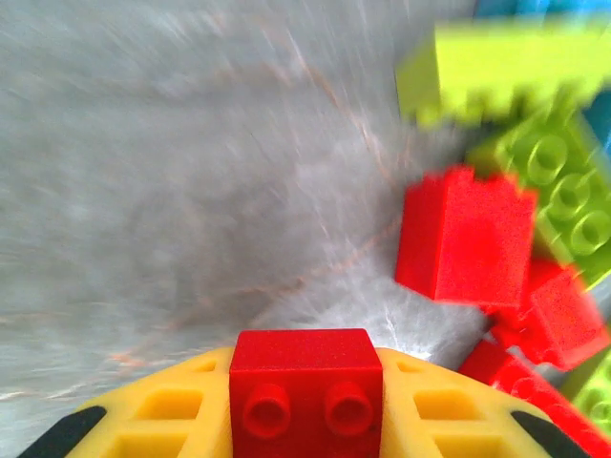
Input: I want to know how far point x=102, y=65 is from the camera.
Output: About 129 millimeters.
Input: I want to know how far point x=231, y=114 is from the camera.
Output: About 136 millimeters.
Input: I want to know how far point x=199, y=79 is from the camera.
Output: About 134 millimeters.
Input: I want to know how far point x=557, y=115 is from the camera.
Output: About 130 millimeters.
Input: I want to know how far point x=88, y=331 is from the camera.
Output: About 133 millimeters.
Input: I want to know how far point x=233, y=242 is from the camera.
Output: About 138 millimeters.
